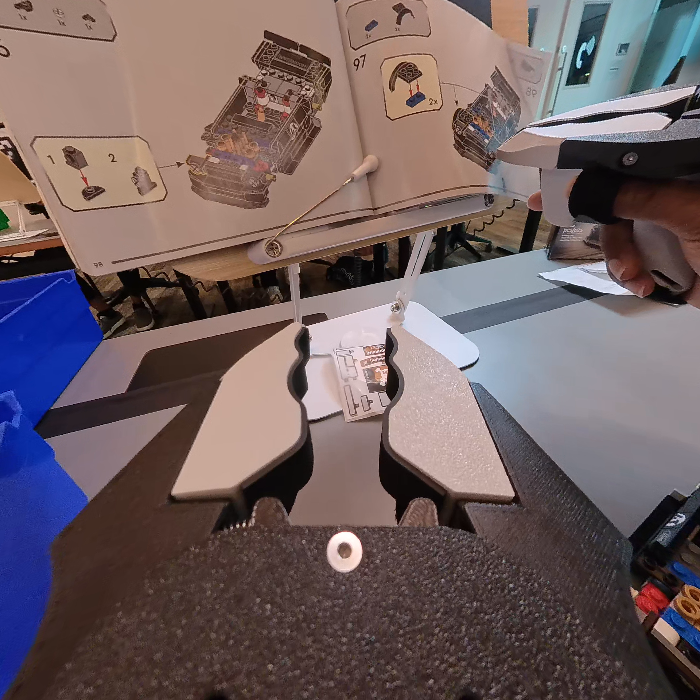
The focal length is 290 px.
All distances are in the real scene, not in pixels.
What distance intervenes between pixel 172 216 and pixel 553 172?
9.12 inches

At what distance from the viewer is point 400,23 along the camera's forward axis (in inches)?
7.21

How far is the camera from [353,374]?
0.983 ft

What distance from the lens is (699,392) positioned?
25.9cm

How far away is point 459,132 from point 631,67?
22.798 feet

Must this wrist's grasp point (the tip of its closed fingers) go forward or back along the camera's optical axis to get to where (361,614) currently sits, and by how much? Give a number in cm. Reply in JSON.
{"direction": "back", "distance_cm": 10.1}

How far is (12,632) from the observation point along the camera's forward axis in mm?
111

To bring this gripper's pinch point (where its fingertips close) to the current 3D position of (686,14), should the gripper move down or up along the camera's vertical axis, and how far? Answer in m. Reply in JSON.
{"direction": "up", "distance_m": 4.273}

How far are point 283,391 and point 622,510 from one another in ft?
0.786

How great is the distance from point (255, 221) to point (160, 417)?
23.3cm

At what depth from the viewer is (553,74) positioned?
371.8 centimetres

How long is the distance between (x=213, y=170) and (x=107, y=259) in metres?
0.078

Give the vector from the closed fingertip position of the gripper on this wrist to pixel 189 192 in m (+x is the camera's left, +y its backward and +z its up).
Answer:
(0.091, -0.026, 0.081)

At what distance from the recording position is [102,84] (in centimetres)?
14.5

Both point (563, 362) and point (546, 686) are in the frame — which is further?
point (563, 362)

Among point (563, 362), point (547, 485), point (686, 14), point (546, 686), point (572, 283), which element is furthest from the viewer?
point (686, 14)

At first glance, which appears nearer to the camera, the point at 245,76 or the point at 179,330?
the point at 245,76

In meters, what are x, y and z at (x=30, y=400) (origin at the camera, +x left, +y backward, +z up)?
(0.328, -0.301, -0.051)

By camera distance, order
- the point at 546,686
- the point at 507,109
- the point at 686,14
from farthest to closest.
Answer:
1. the point at 686,14
2. the point at 507,109
3. the point at 546,686

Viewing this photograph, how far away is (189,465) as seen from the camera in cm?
6.6

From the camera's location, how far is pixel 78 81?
0.141 meters

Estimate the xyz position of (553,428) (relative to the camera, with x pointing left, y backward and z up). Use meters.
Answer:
(-0.170, -0.245, -0.065)

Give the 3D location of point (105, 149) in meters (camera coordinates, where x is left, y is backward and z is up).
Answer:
(0.126, -0.151, 0.103)

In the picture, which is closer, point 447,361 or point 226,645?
point 226,645

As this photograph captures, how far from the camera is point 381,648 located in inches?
1.56

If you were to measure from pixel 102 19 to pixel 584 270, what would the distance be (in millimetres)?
578

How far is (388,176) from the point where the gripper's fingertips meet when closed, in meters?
0.132
